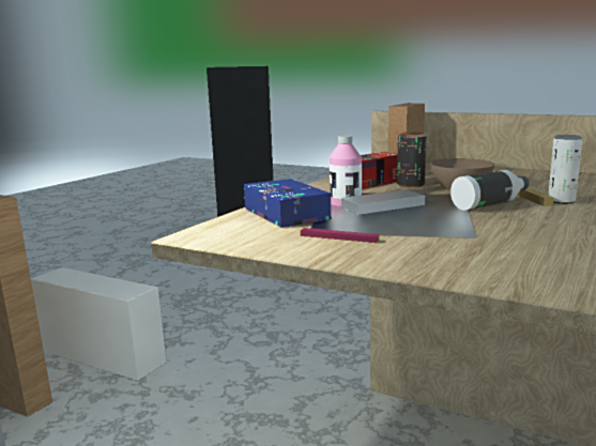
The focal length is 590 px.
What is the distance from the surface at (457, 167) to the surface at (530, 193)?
9.3 in

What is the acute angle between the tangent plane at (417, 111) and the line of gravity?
0°

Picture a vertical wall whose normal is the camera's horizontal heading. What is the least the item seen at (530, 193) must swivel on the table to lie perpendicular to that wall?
8°

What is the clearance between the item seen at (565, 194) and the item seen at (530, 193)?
0.4 in

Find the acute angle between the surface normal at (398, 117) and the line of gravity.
90°

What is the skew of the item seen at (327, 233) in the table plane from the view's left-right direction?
23°

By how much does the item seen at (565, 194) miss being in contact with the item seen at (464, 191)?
1.5 in

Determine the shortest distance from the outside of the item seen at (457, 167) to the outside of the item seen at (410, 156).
0.4 in

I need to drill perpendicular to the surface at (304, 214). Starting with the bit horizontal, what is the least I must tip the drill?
0°

